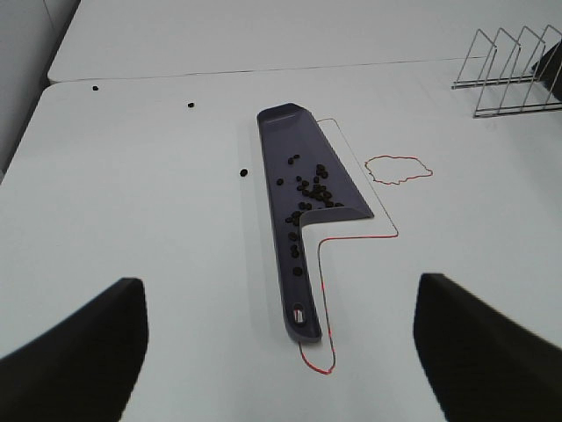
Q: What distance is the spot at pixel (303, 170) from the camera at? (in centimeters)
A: Around 52.4 centimeters
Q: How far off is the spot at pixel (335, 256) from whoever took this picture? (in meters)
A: Around 0.436 meters
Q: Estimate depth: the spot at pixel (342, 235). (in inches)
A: Around 18.0 inches
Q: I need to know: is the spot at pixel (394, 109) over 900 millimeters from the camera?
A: No
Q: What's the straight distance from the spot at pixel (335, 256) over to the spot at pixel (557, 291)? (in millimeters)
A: Around 209 millimeters
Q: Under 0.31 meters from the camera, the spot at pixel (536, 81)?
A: No
